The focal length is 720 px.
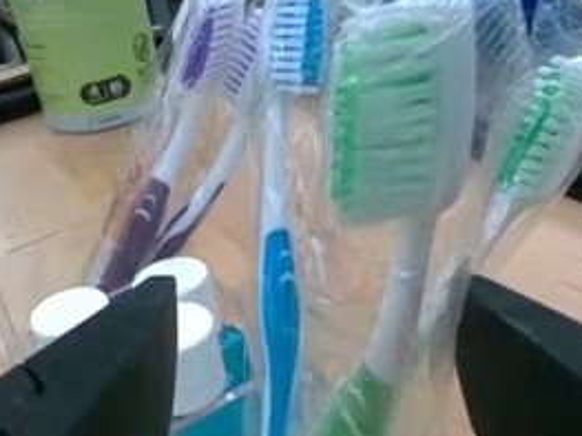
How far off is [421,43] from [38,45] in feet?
1.704

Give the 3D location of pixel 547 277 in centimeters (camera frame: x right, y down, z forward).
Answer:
(11.9, 2.7, 34.4)

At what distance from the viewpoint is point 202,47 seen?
18.9cm

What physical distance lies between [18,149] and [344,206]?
1.750 feet

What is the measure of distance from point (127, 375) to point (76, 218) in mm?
400

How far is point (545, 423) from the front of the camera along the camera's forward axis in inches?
3.22

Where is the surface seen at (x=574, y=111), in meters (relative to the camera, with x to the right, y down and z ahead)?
(0.043, -0.016, 0.110)

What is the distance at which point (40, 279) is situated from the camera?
39.6cm

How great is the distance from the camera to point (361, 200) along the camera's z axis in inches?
3.86

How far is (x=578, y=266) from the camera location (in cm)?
34.7

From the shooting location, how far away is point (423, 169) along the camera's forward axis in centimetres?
9.6

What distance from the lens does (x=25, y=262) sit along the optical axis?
1.362 ft

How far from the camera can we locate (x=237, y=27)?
0.185 metres

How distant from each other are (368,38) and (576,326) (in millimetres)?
44

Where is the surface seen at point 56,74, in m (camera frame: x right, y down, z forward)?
(-0.188, -0.115, 0.559)

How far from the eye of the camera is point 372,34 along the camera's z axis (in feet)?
0.304
